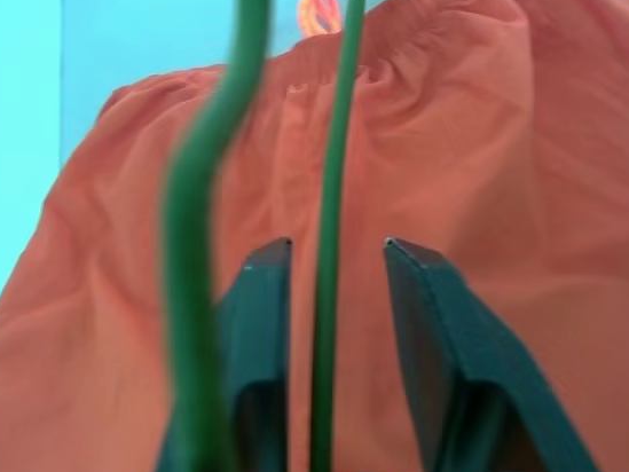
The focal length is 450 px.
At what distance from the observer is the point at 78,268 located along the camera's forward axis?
10.49 inches

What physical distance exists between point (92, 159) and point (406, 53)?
0.195 m

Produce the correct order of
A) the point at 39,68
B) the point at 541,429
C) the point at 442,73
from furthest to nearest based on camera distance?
the point at 39,68, the point at 442,73, the point at 541,429

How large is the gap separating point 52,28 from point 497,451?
0.556 meters

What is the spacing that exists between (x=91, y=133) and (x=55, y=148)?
0.136 m

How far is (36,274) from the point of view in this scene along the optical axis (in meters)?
0.263

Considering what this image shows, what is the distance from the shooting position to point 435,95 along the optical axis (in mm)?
220

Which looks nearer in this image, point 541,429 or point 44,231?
point 541,429

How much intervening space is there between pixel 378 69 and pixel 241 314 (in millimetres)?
203

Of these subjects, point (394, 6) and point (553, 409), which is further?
point (394, 6)

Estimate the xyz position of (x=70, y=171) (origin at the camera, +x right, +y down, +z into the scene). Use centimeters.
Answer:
(-15.2, -4.0, 27.4)

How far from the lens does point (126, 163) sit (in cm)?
26.5

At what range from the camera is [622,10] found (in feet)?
0.693

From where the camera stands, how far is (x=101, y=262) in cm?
26.3

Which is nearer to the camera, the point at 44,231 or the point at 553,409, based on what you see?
the point at 553,409

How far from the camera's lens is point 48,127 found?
0.398 meters

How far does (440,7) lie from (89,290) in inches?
9.77

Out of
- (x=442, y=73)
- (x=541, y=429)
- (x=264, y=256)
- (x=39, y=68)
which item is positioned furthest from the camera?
(x=39, y=68)

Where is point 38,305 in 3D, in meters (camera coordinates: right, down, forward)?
(-0.161, 0.040, 0.257)

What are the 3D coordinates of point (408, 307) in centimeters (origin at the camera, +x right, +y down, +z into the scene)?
(1.7, 1.3, 8.3)

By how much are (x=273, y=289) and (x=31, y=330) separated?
0.244 meters

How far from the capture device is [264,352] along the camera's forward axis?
62 millimetres

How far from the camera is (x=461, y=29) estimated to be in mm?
224
